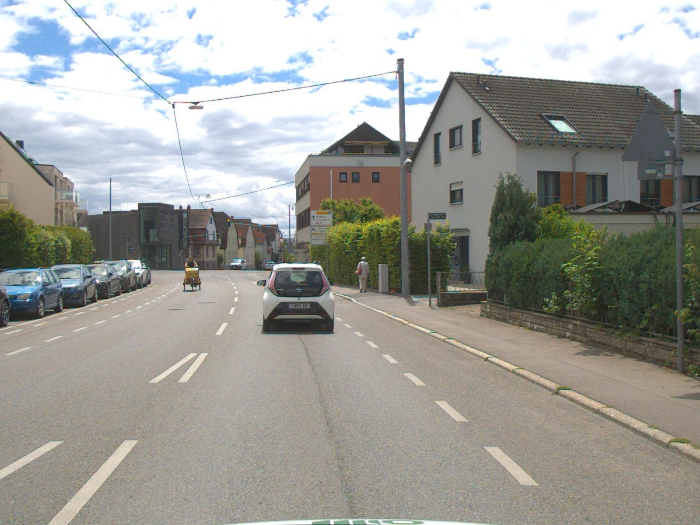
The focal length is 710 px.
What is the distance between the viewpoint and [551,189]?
33.7m

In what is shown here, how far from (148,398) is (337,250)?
33980 millimetres

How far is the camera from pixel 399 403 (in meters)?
7.71

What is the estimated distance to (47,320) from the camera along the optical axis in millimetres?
19903

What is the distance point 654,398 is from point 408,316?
11.9 m

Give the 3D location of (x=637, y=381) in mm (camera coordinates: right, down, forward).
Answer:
(3520, 1387, 8759)

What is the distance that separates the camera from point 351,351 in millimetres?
12405

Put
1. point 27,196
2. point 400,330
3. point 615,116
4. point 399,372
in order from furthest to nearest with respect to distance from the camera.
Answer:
point 27,196, point 615,116, point 400,330, point 399,372

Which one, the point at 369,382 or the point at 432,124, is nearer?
the point at 369,382

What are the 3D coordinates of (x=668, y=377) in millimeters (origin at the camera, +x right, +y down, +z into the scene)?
(3993, 1373, 8979)

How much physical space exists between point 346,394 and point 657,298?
498 centimetres

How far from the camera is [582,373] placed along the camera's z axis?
942cm

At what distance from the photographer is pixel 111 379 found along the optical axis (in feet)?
30.0

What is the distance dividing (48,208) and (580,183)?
4399 centimetres

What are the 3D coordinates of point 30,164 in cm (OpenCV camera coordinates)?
(-2752, -808, 6016)

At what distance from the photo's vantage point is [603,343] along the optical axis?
11.9 m

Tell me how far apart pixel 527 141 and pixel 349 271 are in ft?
40.7

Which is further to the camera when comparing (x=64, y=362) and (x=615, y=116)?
(x=615, y=116)

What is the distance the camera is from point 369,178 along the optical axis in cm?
6474

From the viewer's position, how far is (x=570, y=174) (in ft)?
110

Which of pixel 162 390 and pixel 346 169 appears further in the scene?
pixel 346 169

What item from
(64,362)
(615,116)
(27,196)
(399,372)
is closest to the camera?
(399,372)

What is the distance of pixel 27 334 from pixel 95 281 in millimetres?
12401
